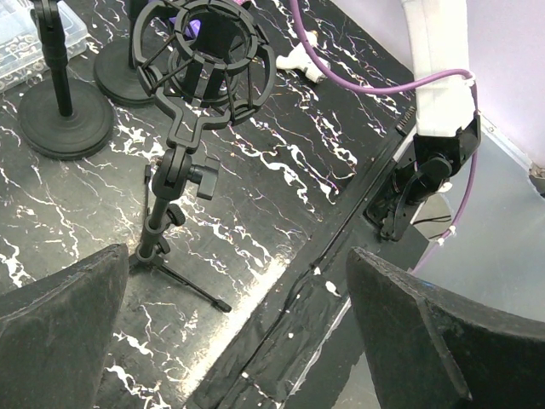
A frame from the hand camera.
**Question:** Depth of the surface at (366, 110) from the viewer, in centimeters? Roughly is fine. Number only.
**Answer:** 67

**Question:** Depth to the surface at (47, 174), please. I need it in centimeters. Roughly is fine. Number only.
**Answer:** 43

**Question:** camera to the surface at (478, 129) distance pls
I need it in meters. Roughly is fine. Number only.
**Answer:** 0.54

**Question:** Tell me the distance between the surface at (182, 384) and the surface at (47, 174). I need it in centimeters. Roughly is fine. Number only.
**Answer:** 30

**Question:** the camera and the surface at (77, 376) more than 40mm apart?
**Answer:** yes

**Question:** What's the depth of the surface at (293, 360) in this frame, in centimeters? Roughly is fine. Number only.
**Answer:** 47

